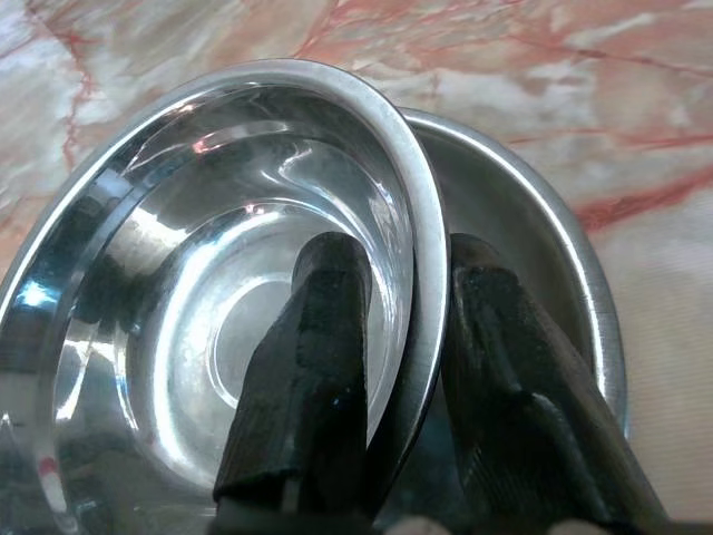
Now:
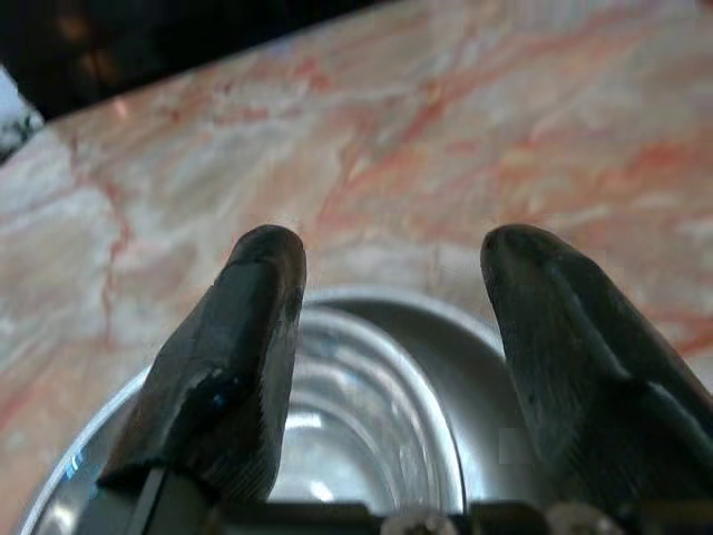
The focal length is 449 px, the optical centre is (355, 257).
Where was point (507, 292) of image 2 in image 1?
on the gripper
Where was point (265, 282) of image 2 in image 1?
on the gripper
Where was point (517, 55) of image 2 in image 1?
out of view
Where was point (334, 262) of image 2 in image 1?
hidden
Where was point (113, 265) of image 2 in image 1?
[74, 117]
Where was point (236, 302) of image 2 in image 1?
on the gripper
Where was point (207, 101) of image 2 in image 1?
out of view
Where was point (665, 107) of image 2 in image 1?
out of view
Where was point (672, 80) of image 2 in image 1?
out of view
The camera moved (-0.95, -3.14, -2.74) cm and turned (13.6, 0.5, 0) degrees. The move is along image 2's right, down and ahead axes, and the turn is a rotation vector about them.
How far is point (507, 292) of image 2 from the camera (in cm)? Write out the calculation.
Same point in image 1: it moves with the camera, so can't triangulate
Depth: about 9.0 cm
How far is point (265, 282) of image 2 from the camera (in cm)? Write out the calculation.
Same point in image 1: it moves with the camera, so can't triangulate
Depth: about 7.0 cm
